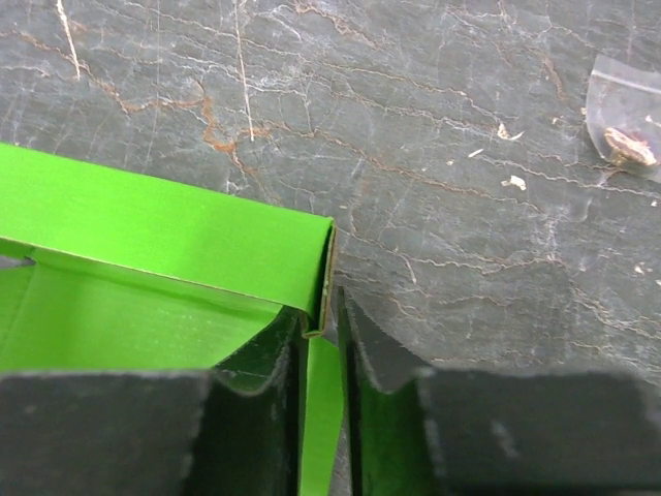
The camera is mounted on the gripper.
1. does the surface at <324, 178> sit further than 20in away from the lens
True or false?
false
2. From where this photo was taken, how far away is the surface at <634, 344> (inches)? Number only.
6.7
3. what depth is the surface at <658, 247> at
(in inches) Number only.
7.0
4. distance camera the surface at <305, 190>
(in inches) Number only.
7.1
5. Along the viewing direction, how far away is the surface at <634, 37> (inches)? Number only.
7.9
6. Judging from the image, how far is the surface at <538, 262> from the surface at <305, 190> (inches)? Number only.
4.2
